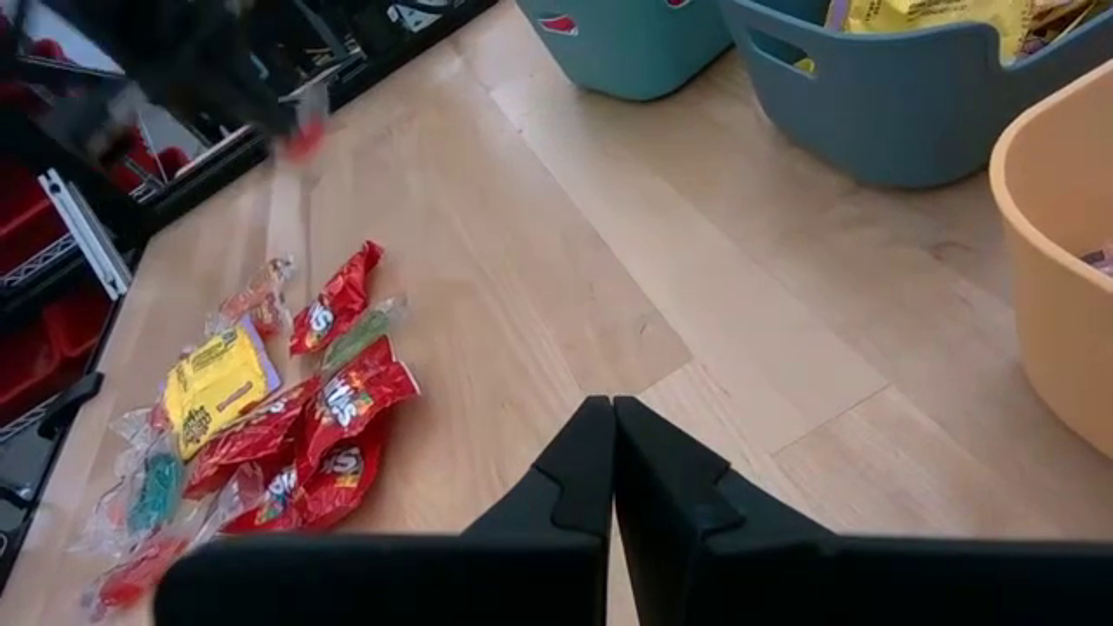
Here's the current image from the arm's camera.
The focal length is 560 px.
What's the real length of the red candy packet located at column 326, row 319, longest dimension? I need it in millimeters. 83
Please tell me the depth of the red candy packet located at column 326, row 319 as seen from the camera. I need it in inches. 14
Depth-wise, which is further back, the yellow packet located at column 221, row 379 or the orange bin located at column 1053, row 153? yellow packet
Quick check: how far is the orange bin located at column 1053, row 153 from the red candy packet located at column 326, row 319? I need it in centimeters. 35
